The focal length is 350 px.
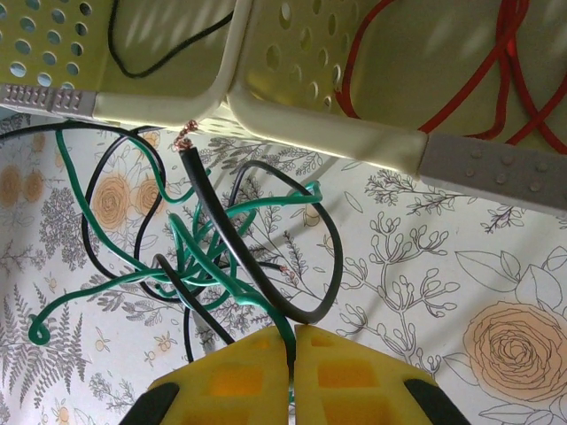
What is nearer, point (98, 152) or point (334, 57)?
point (334, 57)

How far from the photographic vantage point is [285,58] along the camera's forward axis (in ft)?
0.408

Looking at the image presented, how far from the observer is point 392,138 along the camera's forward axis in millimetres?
85

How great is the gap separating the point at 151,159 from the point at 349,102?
0.474ft

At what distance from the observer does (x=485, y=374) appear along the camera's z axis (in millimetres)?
143

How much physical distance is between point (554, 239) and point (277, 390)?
13.4 centimetres

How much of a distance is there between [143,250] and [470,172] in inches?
8.43

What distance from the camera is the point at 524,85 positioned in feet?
0.461

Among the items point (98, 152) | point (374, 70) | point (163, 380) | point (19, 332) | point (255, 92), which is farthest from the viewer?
point (19, 332)

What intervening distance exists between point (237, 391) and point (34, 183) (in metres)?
0.319

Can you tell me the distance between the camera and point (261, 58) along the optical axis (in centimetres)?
11.4

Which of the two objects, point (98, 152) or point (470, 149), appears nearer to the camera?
point (470, 149)

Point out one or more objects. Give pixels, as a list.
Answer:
- thick black cable (221, 230)

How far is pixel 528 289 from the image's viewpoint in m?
0.138

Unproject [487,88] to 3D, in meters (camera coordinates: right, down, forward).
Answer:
(0.087, -0.053, 0.148)

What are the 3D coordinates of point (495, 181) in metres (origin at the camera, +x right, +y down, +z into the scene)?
(0.045, -0.007, 0.074)

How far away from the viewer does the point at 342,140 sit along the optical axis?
91 millimetres

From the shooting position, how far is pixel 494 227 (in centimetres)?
14.5
